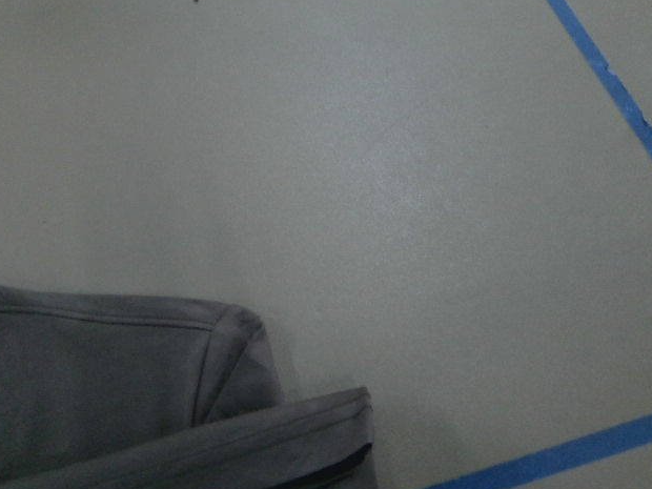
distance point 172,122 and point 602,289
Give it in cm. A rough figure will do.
25
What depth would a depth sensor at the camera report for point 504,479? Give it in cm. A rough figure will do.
20
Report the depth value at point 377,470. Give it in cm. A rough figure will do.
21
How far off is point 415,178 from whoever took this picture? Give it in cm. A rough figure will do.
26
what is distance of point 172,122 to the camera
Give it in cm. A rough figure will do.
29
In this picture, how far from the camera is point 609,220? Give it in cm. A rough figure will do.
24
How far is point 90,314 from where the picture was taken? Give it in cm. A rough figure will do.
25
